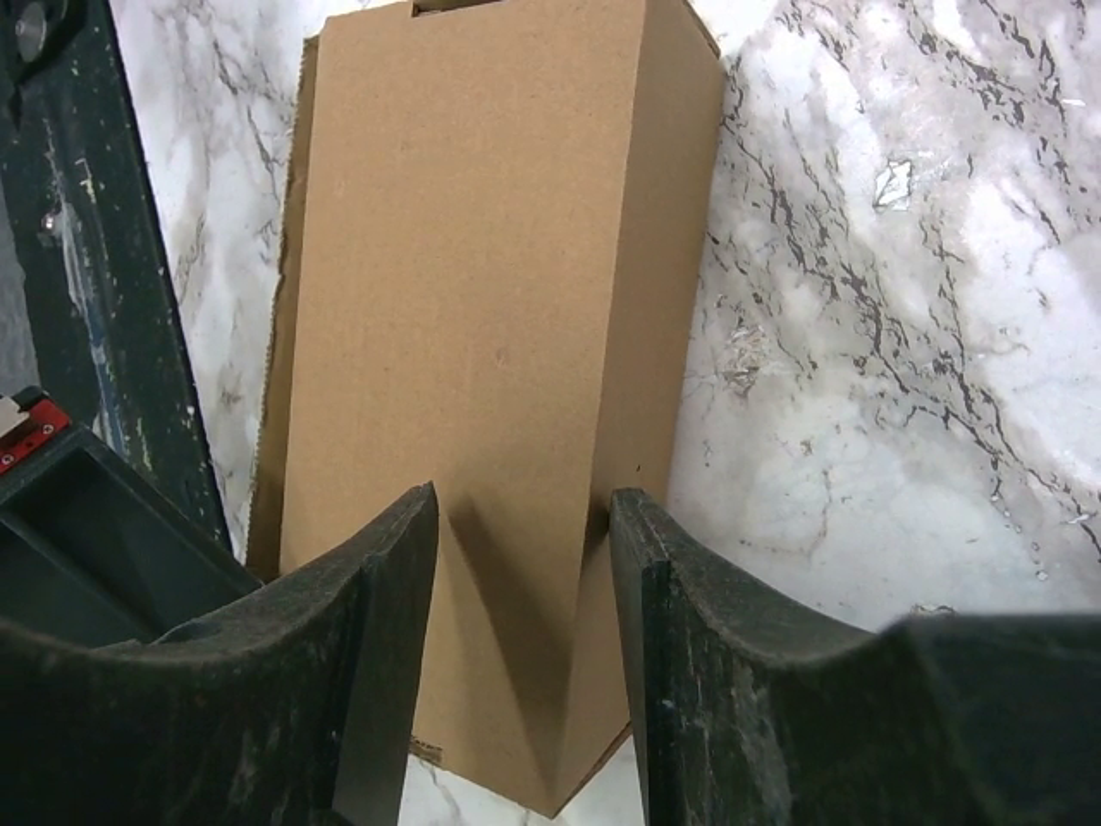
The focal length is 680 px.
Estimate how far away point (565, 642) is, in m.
0.143
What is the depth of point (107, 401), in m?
0.335
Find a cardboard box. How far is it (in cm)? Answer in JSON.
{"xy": [494, 245], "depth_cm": 15.1}
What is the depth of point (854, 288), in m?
0.160
